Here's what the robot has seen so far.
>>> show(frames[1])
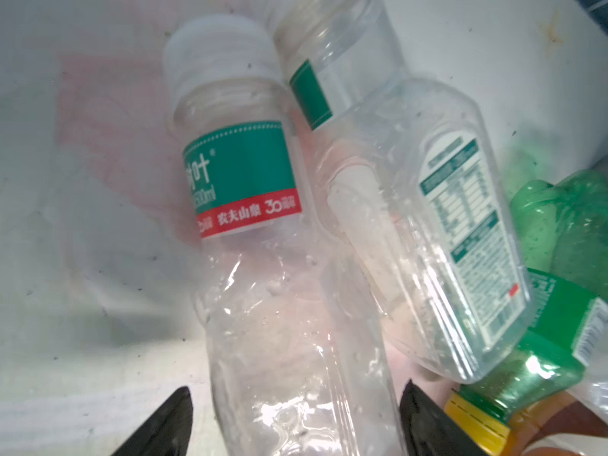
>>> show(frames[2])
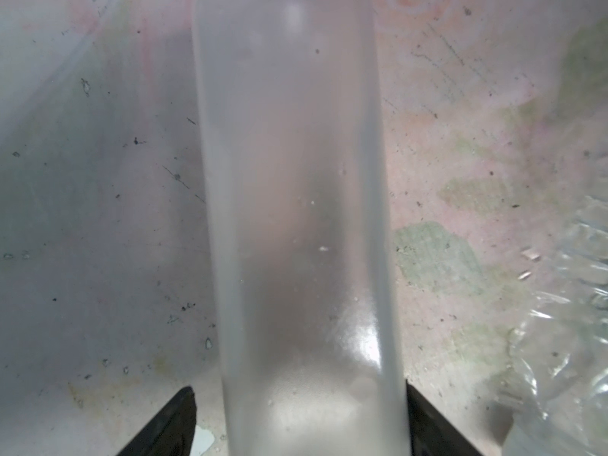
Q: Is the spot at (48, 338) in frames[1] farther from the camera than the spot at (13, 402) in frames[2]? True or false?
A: False.
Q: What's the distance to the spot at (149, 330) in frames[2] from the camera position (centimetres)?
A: About 12.3 centimetres.
